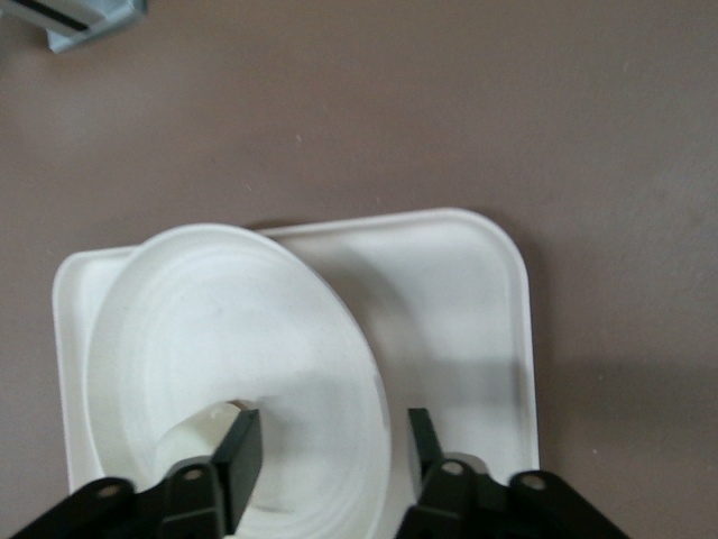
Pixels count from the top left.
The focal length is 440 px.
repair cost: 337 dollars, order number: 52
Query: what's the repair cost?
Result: 337 dollars
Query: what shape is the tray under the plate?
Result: rectangular with rounded corners
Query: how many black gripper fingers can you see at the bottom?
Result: two
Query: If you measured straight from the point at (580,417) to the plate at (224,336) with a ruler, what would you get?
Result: 18.7 centimetres
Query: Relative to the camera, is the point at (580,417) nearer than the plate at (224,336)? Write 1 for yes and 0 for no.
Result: 1
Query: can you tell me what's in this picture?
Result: a round white plate sits on a white tray on a brownish surface, with two black gripper fingers reaching in from the bottom.
